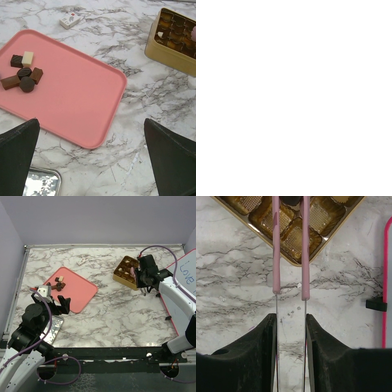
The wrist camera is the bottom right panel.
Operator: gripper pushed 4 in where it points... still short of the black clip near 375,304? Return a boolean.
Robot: false
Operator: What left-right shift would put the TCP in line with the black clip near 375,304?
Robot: Close to 0.120 m to the right.
